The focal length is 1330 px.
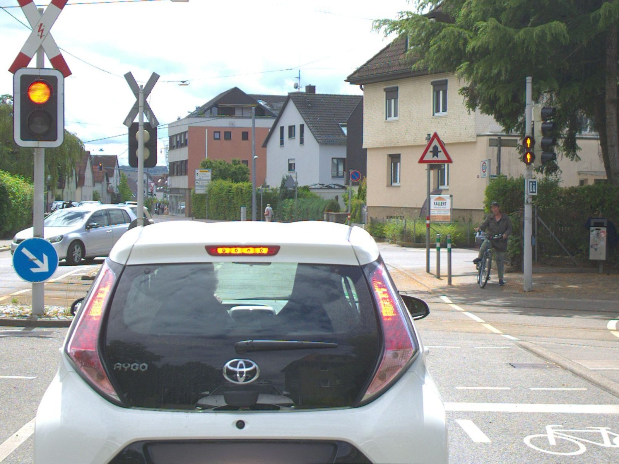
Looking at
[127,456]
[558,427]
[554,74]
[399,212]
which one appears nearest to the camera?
[127,456]

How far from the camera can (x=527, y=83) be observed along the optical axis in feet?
95.6

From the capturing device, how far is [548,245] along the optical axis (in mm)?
25076

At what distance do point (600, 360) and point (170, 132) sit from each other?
1723 cm

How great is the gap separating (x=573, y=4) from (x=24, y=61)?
12.3 m

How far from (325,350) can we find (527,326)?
14.9 metres

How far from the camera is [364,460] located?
4.87m

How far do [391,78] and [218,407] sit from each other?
51727 mm

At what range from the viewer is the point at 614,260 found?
27.6m

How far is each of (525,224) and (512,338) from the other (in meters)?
8.88

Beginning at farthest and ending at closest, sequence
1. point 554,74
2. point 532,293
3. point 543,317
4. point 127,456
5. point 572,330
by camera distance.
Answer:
point 554,74 > point 532,293 > point 543,317 > point 572,330 > point 127,456

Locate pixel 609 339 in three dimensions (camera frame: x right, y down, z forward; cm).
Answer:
(404, 144, 1790)

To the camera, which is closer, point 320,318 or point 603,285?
point 320,318

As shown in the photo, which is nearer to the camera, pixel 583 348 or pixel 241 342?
pixel 241 342

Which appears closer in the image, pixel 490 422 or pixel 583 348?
pixel 490 422

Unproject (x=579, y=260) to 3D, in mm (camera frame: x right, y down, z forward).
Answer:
(6033, 631, 29682)

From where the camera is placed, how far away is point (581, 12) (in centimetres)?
2573

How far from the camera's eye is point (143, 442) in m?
4.96

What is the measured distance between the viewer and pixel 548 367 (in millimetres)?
13864

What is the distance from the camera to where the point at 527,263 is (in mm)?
28823

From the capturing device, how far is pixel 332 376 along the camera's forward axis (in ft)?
16.3

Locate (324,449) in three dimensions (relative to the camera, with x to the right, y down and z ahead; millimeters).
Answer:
(55, 803, 4927)

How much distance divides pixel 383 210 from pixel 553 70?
3054 centimetres
